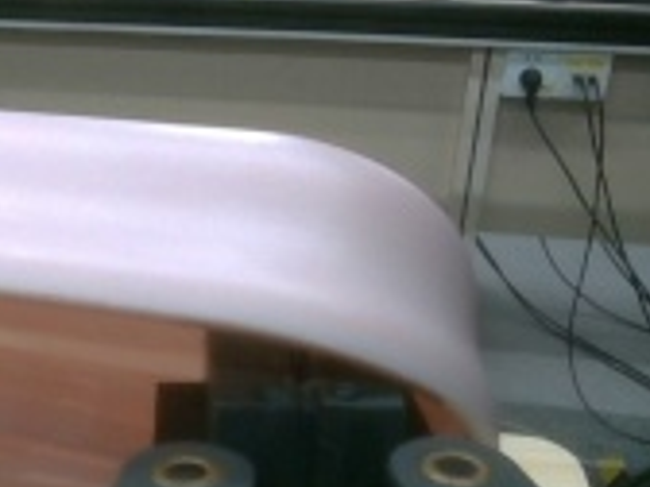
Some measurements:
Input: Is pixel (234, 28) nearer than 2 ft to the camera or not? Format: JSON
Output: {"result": false}
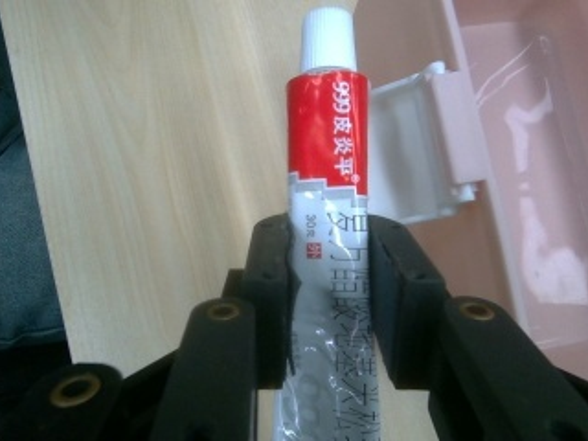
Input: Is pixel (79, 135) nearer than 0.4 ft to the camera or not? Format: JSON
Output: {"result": false}
